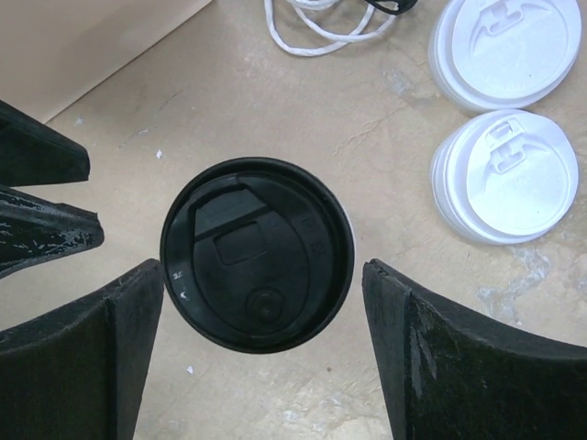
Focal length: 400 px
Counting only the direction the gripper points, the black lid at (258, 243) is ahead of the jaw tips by 0.014 m.
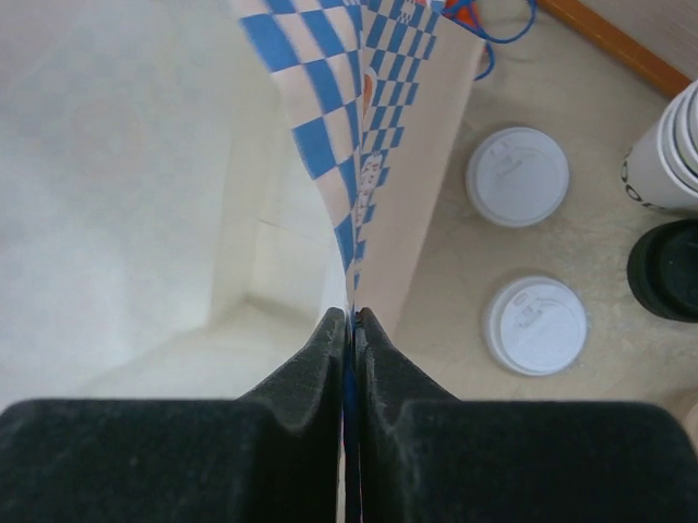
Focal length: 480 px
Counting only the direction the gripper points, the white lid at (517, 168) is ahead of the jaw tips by 0.253 m.
